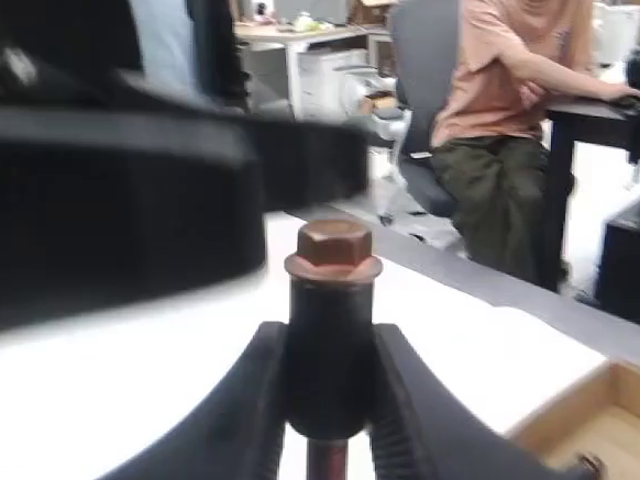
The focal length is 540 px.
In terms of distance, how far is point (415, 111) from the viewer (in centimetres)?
177.5

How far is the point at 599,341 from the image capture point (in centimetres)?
50.2

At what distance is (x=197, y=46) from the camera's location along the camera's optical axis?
999 mm

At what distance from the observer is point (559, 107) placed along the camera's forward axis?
1.258m

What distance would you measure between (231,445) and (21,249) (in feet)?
0.120

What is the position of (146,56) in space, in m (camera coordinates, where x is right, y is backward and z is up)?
(-0.296, -0.920, 0.314)

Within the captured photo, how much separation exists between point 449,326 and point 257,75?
356.4 cm

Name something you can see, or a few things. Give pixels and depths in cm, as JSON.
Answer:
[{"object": "bolt", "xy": [333, 249], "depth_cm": 10.6}, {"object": "box", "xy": [570, 405], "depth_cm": 40.0}, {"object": "black sleeve", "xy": [328, 309], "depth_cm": 10.5}]

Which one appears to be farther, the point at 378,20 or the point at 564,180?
the point at 378,20

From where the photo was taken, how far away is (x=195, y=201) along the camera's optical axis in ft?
0.222

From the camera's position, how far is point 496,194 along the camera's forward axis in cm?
146.0

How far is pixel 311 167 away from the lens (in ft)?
0.456

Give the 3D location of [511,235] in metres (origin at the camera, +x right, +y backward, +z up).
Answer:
(0.521, -1.462, 0.012)

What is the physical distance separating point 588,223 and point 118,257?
238.1 centimetres

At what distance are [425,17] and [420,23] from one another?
1.08 inches

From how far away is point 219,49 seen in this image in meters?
1.044

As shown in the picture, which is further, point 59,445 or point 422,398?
point 59,445

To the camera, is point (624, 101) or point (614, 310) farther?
point (614, 310)
